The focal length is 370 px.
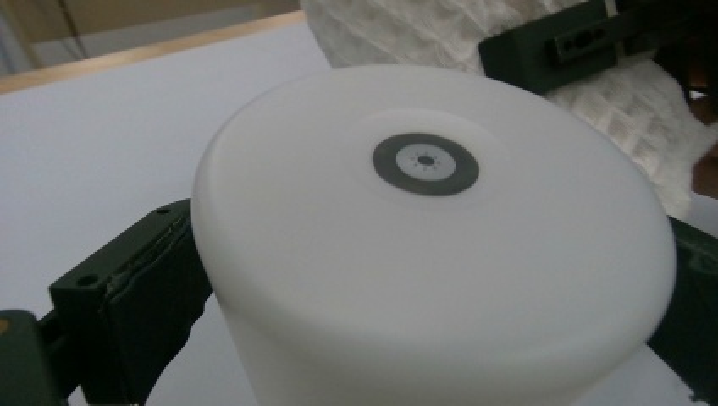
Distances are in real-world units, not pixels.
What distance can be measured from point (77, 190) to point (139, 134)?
2.52 inches

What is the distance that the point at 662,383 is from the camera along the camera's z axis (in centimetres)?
15.9

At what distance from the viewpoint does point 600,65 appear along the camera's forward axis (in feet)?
0.382

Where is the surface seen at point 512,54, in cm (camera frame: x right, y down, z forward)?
(5.0, -4.8, 11.8)

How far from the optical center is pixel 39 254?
19.4 cm

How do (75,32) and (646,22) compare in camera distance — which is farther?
(75,32)

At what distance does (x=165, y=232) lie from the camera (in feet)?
0.263

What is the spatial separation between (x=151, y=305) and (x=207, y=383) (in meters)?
0.098

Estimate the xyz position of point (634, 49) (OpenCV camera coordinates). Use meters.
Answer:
(0.086, -0.048, 0.114)

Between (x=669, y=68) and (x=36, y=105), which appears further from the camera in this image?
(x=36, y=105)

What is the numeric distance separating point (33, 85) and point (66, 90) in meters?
0.065

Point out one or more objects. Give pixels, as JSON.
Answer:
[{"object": "container", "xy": [432, 246]}]

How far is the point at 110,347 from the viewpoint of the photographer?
0.222 ft

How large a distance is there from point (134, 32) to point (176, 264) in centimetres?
160.5

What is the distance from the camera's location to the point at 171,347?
0.080 metres

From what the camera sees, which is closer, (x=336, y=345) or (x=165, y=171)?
(x=336, y=345)

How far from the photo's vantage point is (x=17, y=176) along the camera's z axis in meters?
0.236

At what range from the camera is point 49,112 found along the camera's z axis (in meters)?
0.292
